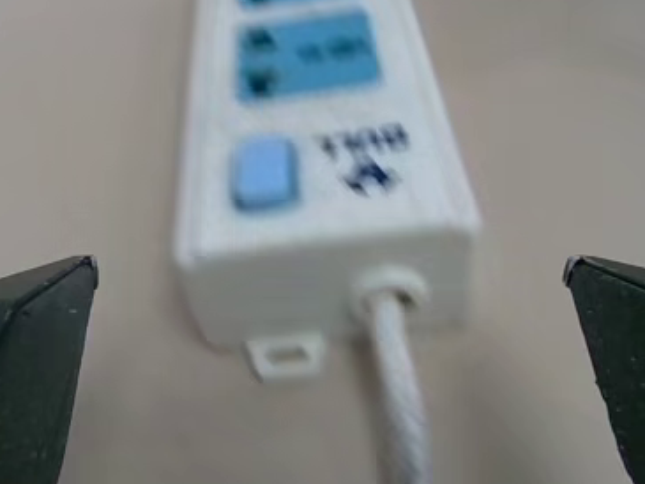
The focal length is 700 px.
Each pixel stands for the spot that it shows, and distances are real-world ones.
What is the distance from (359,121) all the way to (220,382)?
59 mm

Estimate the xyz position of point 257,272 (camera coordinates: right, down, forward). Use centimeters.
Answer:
(-1.2, 0.5, 12.4)

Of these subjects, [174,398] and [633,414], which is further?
[174,398]

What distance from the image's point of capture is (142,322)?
0.493 feet

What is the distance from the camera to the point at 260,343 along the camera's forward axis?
0.139 m

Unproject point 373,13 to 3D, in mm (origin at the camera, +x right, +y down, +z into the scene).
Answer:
(12, -53, 162)

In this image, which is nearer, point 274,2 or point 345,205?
point 345,205

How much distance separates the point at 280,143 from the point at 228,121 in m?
0.016

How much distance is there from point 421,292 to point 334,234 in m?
0.023

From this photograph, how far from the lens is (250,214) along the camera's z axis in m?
0.124

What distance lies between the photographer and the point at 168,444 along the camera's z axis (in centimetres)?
13.0

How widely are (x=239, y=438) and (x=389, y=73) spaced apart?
0.262ft

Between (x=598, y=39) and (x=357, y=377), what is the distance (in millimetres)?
122

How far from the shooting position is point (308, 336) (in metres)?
0.139

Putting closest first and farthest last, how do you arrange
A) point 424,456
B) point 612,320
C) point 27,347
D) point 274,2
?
point 27,347, point 612,320, point 424,456, point 274,2

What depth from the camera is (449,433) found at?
0.126 metres

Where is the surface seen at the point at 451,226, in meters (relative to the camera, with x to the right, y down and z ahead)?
(0.021, -0.003, 0.120)

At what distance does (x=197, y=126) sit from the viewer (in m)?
0.142

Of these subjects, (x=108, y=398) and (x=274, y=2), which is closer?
(x=108, y=398)

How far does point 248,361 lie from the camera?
0.141 metres

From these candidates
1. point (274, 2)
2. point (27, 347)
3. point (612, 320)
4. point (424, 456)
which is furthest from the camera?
point (274, 2)

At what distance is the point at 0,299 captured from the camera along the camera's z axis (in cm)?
7.6

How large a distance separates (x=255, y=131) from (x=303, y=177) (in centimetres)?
1.7
